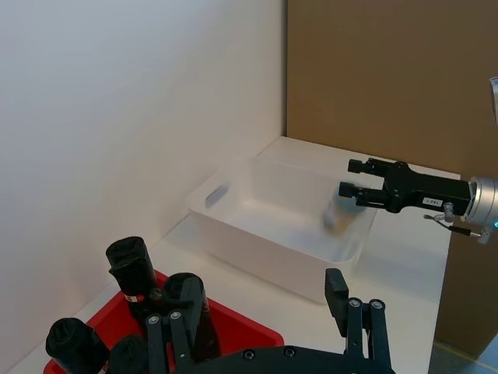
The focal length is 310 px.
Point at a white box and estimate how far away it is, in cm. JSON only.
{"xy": [258, 210], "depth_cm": 67.1}
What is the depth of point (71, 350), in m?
0.291
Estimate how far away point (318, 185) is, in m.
0.594
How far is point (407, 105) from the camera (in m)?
0.747
